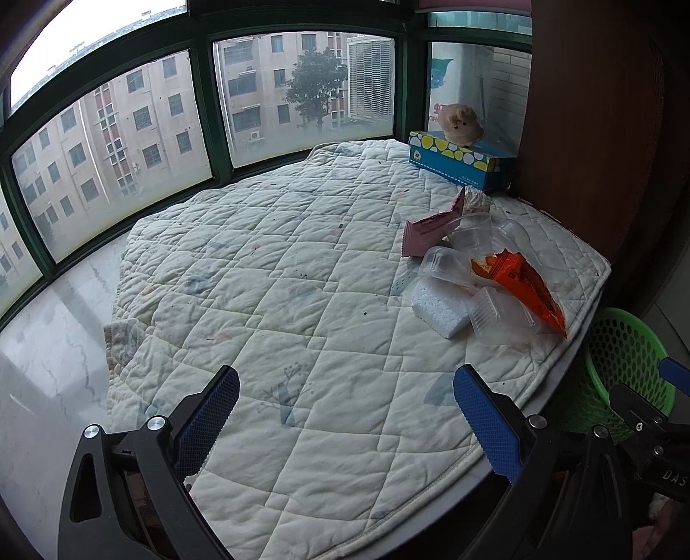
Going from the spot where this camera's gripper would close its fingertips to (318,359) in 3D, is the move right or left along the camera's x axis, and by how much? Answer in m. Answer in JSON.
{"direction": "left", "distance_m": 0.024}

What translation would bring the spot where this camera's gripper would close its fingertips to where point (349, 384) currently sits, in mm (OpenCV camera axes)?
(5, 45, 95)

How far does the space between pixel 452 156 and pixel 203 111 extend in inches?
22.83

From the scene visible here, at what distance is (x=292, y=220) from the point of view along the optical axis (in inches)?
16.84

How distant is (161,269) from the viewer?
0.355 m

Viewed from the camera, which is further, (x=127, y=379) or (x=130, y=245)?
(x=130, y=245)

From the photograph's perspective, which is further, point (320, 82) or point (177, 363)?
point (320, 82)

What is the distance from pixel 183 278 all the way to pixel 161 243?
0.158 meters

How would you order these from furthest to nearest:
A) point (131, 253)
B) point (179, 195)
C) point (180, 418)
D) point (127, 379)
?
point (179, 195), point (131, 253), point (127, 379), point (180, 418)

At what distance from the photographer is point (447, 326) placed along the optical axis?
0.245 meters

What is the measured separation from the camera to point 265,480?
16.3 centimetres

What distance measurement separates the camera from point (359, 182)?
20.89 inches

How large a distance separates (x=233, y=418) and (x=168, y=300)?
0.655 ft

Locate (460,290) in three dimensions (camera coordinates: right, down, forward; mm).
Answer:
(120, -3, 257)

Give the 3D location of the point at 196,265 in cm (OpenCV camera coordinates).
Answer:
(-22.2, -4.2, 35.5)

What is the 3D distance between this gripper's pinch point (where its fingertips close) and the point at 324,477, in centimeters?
11.2

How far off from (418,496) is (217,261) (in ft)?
1.234

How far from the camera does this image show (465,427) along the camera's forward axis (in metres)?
0.185

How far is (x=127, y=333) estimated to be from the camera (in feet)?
0.848

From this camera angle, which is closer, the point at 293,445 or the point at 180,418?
the point at 180,418

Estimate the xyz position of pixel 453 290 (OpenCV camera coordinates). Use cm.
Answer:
(11.3, -0.3, 25.9)

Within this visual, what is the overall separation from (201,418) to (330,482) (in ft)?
0.457

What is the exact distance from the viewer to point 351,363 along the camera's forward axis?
0.240m

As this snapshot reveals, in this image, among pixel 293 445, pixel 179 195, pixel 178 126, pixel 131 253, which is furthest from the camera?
pixel 179 195

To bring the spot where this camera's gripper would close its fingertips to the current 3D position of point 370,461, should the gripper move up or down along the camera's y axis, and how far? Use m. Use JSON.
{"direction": "down", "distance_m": 0.095}

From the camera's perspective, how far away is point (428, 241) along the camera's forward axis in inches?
12.36

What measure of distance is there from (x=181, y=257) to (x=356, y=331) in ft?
1.024
